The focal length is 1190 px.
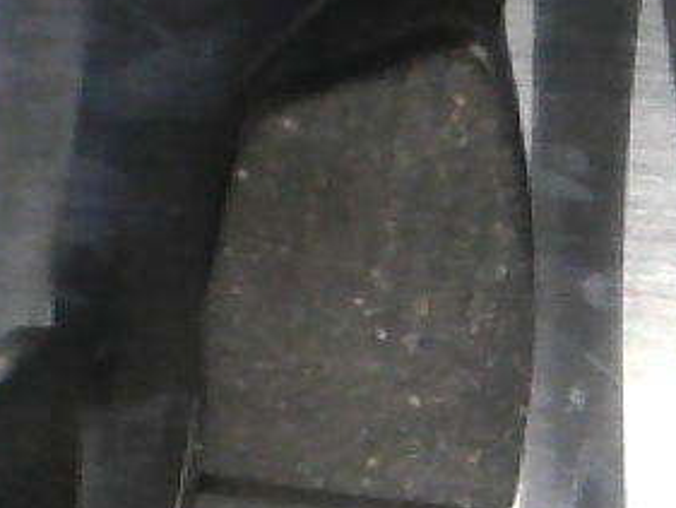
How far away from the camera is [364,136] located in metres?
0.11

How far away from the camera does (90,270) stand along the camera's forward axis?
140 mm

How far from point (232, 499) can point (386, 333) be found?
0.081ft

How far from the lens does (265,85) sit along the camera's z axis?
118 millimetres

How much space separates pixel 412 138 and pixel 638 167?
0.03 meters

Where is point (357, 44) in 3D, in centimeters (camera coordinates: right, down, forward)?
(0.2, -2.0, 11.5)

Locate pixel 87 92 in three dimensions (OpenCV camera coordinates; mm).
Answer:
(-27, -18, 132)

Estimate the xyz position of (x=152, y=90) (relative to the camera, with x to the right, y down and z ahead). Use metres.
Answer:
(-0.020, -0.018, 0.131)

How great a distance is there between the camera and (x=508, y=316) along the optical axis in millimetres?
120

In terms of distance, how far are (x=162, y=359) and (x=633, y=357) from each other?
0.182 feet

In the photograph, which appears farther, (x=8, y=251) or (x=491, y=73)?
(x=8, y=251)

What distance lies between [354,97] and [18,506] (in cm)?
4.6

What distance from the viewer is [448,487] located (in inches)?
5.05

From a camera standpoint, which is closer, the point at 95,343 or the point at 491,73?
the point at 491,73

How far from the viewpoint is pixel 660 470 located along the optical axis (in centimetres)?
14.8

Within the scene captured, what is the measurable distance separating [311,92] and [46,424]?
3.9 cm

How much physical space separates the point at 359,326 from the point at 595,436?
0.134ft

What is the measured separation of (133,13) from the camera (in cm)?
12.7

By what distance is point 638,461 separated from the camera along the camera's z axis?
14.8cm

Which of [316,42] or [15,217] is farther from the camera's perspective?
[15,217]

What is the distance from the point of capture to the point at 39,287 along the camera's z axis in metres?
0.14
